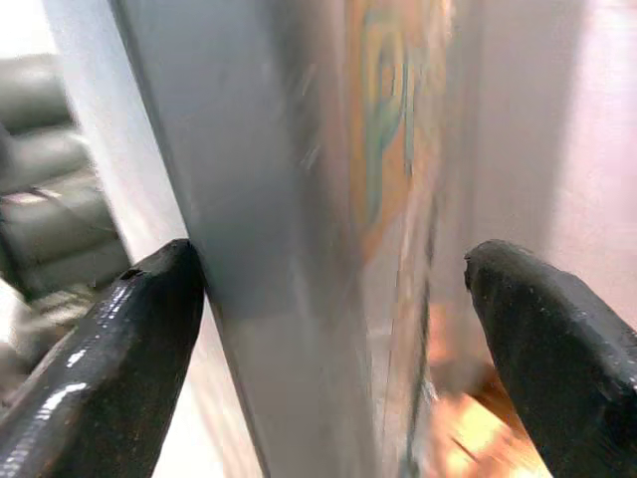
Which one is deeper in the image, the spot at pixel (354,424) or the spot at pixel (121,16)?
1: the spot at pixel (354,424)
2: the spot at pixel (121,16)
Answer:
1
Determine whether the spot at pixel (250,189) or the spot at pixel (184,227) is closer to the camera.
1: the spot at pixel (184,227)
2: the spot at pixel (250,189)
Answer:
2
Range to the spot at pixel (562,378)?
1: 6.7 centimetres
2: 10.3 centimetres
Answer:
1
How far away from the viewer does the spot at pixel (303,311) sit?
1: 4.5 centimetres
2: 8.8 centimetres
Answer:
2
